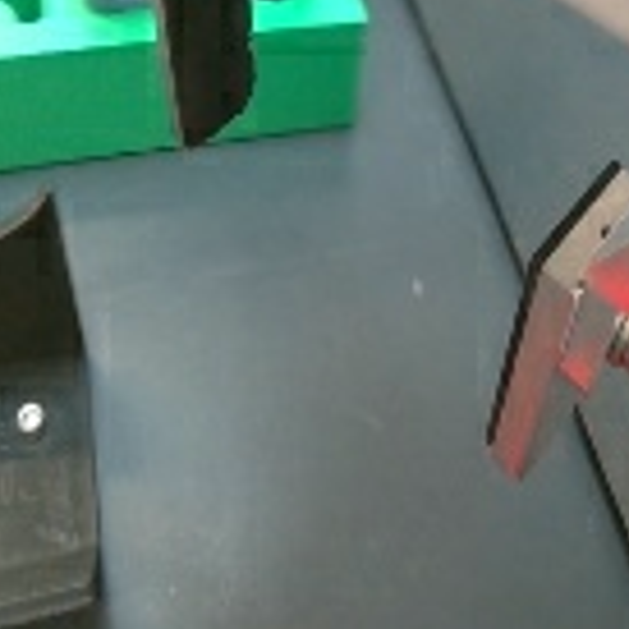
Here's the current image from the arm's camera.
For this image, determine the depth of point (75, 158). Measure in cm. Digits only. 37.1
For this image, determine the depth of point (507, 204). Measure in cm. Digits only. 36.7
For this image, determine the depth of point (176, 502). Measure in cm. Digits only. 28.1
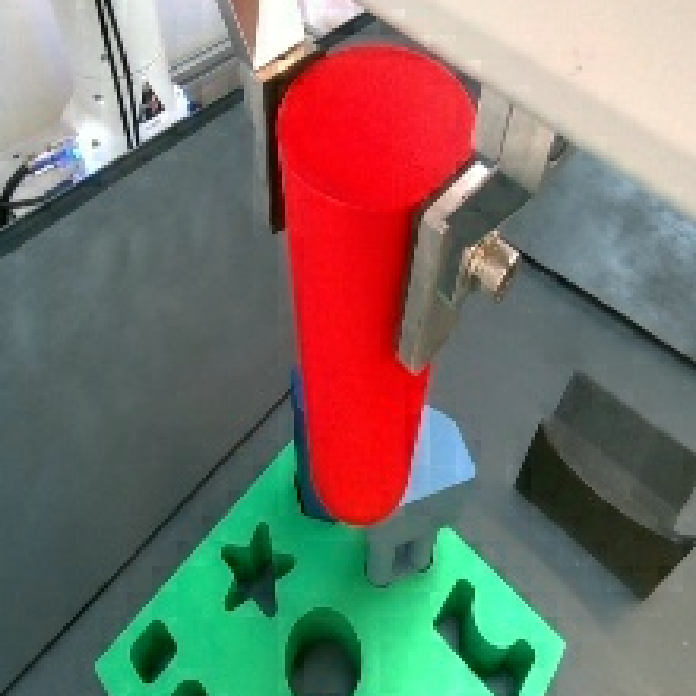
For this image, determine the depth of point (124, 460). Measure in cm. Digits only. 40.6
For this image, determine the depth of point (343, 124). Measure in cm. Digits only. 12.4
For this image, determine the depth of point (457, 118). Measure in cm. Digits only. 12.5
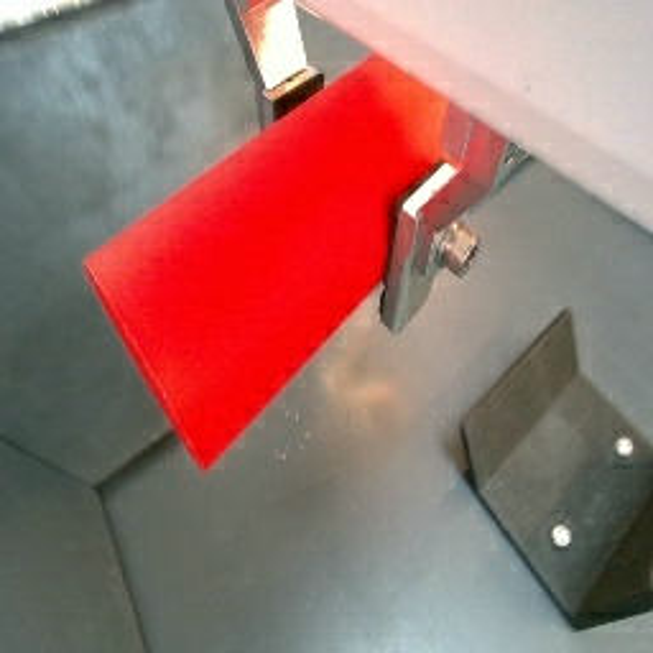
For this image, determine the depth of point (337, 623). Measure in cm. Digits only. 23.2
For this image, determine the depth of point (154, 139). Measure in cm. Digits only. 26.0
For this image, determine the depth of point (82, 24). Measure in cm. Digits only. 23.9
